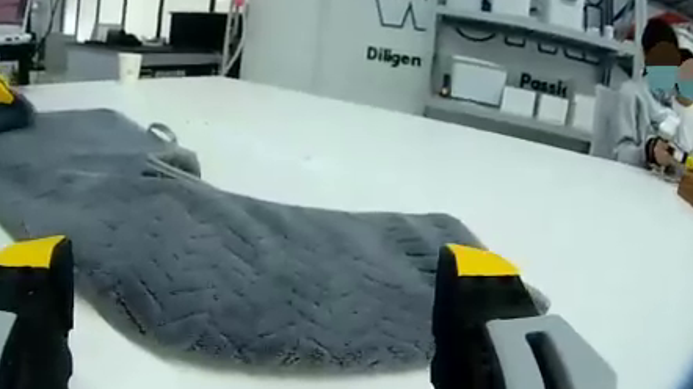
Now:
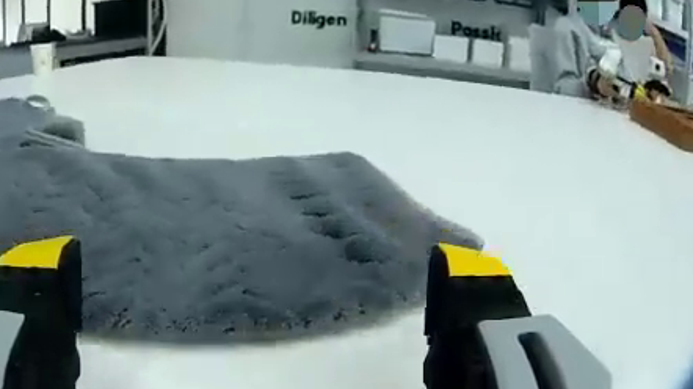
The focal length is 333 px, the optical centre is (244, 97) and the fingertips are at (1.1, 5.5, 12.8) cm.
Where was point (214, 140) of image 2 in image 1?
[301, 178]
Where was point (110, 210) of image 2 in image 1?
[254, 254]
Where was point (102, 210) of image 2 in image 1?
[247, 254]
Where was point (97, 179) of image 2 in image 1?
[236, 222]
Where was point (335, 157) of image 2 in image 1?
[435, 217]
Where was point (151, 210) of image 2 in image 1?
[288, 255]
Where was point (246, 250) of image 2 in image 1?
[378, 299]
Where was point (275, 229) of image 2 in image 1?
[397, 282]
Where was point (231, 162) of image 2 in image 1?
[349, 214]
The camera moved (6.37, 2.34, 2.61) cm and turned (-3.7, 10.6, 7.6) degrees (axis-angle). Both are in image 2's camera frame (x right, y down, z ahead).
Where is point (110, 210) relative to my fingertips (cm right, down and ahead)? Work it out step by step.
In image 1: (254, 254)
Lens distortion: too large to triangulate
Depth by eye ≈ 18.8 cm
Right of the camera ≈ -8.4 cm
Down from the camera ≈ 7.1 cm
From the fingertips = (right, down, depth) - fingertips = (-8.4, 7.1, 18.8) - (1.1, 5.5, 12.8) = (-9.5, 1.6, 6.0) cm
Between the fingers? no
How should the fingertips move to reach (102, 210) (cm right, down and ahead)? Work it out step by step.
In image 1: (247, 254)
Lens distortion: too large to triangulate
Depth by eye ≈ 18.4 cm
Right of the camera ≈ -8.8 cm
Down from the camera ≈ 7.0 cm
From the fingertips = (right, down, depth) - fingertips = (-8.8, 7.0, 18.4) - (1.1, 5.5, 12.8) = (-9.9, 1.5, 5.6) cm
Between the fingers? no
